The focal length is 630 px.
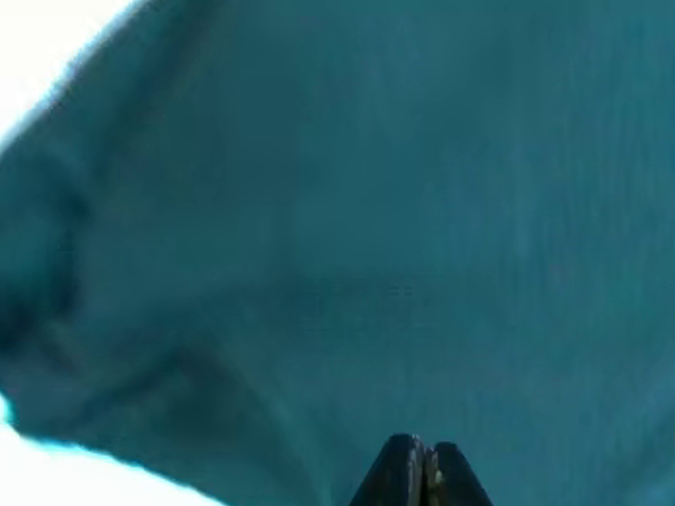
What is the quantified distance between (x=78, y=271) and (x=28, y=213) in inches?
0.99

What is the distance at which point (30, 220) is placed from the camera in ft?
0.73

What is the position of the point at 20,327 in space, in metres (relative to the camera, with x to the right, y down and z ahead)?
(-0.101, 0.024, 0.220)

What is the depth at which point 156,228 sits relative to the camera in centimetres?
22.2

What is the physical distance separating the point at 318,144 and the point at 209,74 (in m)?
0.04

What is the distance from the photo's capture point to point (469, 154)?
224 millimetres

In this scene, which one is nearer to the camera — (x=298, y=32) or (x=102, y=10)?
(x=298, y=32)

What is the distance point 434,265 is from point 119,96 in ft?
0.40

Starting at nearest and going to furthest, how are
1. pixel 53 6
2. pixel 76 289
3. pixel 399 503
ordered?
pixel 399 503
pixel 76 289
pixel 53 6

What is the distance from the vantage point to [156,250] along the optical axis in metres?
0.22

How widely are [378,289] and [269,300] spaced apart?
1.49 inches

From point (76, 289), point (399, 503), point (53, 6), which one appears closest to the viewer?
point (399, 503)

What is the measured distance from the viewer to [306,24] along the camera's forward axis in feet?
0.72

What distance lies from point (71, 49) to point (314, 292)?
131 millimetres

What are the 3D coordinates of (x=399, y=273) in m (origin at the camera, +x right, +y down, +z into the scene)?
(0.023, 0.007, 0.224)

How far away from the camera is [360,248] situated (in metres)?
0.22

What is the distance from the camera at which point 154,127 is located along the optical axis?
8.72 inches

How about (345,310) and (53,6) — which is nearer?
(345,310)

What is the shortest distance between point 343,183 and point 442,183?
0.04 m

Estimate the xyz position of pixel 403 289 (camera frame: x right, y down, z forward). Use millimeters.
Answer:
(24, 13, 224)

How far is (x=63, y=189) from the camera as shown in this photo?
222 millimetres

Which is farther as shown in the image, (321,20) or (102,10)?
(102,10)

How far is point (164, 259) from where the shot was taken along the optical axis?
0.22m
